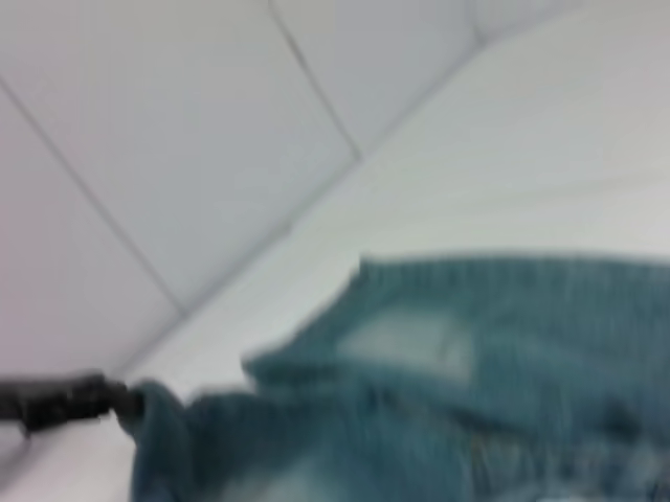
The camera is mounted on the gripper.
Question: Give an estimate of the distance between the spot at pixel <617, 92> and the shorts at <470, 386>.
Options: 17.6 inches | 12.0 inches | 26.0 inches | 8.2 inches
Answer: 17.6 inches

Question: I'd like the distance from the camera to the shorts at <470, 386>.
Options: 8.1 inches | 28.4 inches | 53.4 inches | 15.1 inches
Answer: 15.1 inches

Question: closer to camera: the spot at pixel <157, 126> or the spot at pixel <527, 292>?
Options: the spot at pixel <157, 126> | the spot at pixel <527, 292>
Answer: the spot at pixel <527, 292>

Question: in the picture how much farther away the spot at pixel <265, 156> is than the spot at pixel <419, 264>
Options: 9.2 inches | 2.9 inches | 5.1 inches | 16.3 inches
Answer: 16.3 inches

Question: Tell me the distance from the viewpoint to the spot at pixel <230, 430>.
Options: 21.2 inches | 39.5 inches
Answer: 21.2 inches

